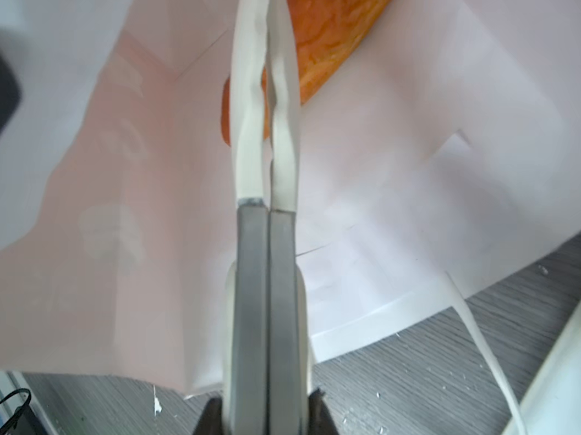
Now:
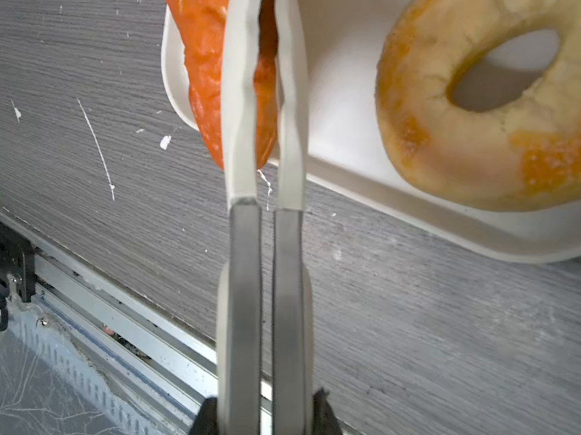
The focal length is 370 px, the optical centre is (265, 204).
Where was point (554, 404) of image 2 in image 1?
out of view
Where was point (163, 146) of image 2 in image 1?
out of view
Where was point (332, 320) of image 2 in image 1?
out of view
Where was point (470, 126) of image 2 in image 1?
out of view
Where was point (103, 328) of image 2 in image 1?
out of view
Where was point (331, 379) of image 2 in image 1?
out of view
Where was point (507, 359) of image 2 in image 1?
out of view
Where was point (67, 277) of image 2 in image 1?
out of view
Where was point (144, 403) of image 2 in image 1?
out of view
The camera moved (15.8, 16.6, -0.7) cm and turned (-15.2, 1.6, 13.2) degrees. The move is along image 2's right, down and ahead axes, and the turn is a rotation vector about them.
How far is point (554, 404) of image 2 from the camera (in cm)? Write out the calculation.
In image 1: out of view, so can't triangulate
Depth ≈ 15.1 cm
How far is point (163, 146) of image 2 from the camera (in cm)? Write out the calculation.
In image 1: out of view, so can't triangulate
Depth ≈ 24.6 cm
